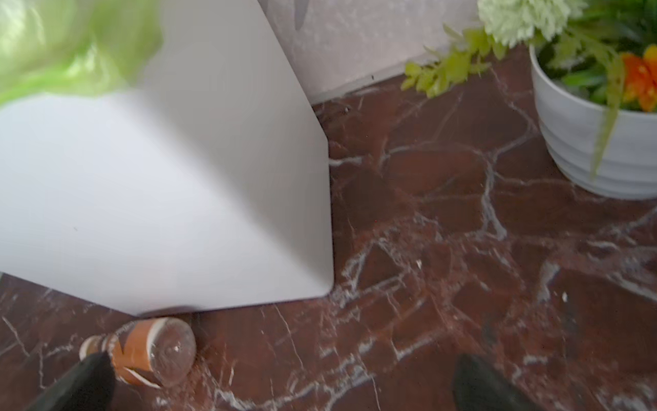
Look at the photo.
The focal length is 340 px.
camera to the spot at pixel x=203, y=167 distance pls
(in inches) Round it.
7
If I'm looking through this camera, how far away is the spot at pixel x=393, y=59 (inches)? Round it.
19
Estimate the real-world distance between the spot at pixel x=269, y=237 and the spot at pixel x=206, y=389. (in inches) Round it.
8
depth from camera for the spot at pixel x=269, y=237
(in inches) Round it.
10
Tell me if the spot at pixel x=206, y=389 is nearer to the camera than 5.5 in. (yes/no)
No
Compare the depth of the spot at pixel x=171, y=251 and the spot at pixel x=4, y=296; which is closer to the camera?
spot at pixel x=171, y=251
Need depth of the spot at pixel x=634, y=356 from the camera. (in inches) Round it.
10
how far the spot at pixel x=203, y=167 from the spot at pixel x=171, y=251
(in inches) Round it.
4
